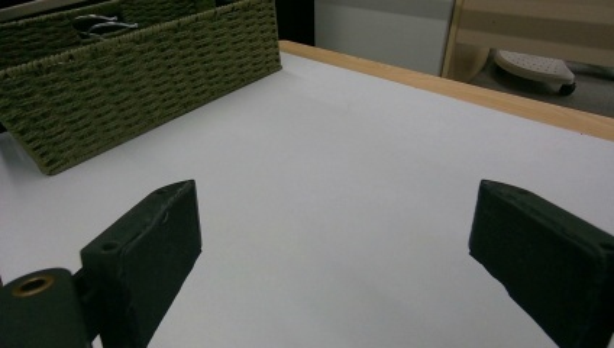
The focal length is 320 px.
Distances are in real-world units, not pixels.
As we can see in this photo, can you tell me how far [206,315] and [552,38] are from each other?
1.445 meters

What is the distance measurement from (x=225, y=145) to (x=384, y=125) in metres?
0.197

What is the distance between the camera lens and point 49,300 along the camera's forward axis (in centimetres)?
5.3

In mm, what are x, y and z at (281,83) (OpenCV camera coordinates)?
(-40, -146, 509)

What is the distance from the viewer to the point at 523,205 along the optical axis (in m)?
0.079

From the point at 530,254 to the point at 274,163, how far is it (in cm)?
29.1

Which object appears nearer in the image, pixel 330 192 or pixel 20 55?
pixel 330 192

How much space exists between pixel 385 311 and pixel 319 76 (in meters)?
0.396

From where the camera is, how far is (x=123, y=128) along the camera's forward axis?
403mm

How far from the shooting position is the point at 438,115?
0.396 meters

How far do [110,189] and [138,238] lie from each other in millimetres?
329

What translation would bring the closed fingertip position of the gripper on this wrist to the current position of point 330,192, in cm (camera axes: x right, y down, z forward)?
(1.5, 1.1, 19.6)

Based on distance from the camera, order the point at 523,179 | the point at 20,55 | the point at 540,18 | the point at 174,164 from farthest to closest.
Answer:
the point at 540,18 → the point at 20,55 → the point at 174,164 → the point at 523,179

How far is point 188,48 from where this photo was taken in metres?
0.420

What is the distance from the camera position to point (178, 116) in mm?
451

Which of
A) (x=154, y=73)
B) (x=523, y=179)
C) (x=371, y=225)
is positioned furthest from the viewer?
(x=154, y=73)

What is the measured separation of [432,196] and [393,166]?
55 millimetres

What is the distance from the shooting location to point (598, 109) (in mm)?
1410

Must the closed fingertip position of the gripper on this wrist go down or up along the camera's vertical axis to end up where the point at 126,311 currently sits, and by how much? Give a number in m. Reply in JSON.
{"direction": "down", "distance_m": 0.021}

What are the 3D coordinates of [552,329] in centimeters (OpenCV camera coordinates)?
(5.6, 3.6, 7.1)

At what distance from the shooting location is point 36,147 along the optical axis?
0.348 m

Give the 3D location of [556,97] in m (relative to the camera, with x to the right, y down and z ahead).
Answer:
(1.210, -0.367, 1.509)

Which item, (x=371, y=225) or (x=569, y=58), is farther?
(x=569, y=58)

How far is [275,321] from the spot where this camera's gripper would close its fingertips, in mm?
144

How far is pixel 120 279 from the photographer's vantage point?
61 mm

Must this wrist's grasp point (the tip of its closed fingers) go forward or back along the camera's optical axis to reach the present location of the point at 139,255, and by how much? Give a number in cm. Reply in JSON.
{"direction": "back", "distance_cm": 4.7}

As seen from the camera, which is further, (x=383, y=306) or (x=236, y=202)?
(x=236, y=202)
